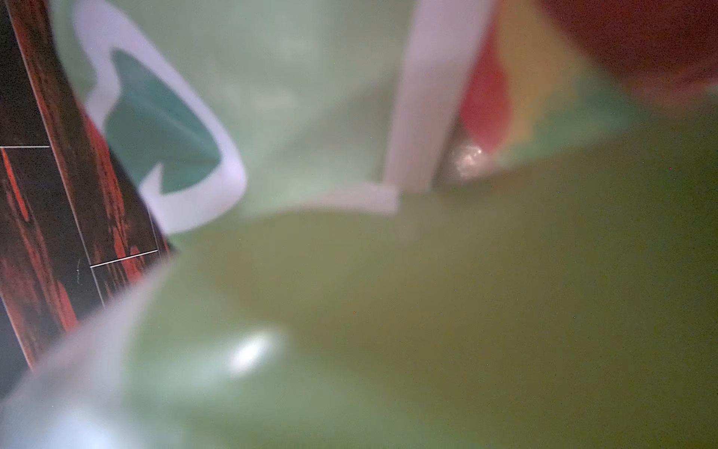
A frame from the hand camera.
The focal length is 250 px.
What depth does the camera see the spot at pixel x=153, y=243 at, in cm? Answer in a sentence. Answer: The z-distance from the camera to the spot at pixel x=153, y=243 is 60.2 centimetres.
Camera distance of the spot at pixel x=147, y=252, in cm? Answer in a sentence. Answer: In this image, the depth of the spot at pixel x=147, y=252 is roughly 59.6 centimetres.
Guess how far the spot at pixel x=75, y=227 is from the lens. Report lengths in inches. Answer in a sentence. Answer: Along the camera's viewing axis, the spot at pixel x=75, y=227 is 19.9 inches out.
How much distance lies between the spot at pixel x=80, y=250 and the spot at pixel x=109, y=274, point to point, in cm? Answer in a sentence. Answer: The distance of the spot at pixel x=80, y=250 from the spot at pixel x=109, y=274 is about 6.5 centimetres.
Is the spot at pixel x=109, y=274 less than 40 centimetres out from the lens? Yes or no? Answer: no
